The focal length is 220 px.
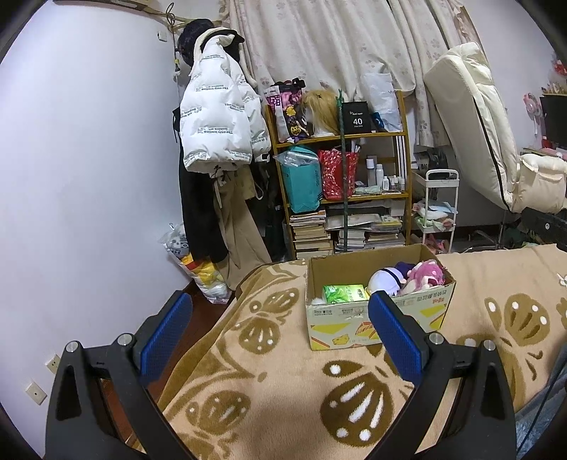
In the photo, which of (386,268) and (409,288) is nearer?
(409,288)

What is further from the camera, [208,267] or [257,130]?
[208,267]

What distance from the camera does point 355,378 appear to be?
10.40 inches

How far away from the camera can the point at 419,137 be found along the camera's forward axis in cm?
102.1

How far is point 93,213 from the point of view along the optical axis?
683mm

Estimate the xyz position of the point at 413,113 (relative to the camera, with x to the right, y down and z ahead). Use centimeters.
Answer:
(81.6, -72.2, 101.7)

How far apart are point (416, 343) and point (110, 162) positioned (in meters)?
1.139

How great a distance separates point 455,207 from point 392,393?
0.977 meters

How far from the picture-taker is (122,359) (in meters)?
0.051

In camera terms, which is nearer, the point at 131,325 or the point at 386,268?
the point at 386,268

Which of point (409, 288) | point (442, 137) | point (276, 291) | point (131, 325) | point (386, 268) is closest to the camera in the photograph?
point (409, 288)

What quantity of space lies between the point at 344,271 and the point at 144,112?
4.038ft

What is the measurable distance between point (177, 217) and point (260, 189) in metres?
0.505

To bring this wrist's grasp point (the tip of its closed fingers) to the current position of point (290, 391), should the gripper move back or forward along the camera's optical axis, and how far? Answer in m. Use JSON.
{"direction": "forward", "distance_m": 0.141}

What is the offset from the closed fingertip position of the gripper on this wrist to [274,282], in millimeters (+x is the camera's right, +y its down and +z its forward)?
(-16, 103, 443)

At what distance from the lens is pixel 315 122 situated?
103.9 centimetres

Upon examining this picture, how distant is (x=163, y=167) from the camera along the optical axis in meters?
1.058

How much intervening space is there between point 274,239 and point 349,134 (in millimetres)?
708

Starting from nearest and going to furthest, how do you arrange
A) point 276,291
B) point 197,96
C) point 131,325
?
point 276,291 → point 197,96 → point 131,325

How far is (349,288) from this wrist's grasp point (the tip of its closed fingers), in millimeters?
263

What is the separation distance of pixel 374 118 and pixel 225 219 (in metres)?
0.932

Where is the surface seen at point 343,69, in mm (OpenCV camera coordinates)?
(343, -875, 915)

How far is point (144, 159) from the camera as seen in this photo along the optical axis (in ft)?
3.073

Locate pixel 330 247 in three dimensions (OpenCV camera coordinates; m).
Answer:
(0.281, 0.095, 1.200)

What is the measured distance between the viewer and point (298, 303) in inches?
18.57

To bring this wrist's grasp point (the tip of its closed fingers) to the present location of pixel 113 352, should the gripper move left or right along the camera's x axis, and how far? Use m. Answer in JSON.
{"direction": "left", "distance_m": 0.060}

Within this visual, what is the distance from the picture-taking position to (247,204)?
3.875ft
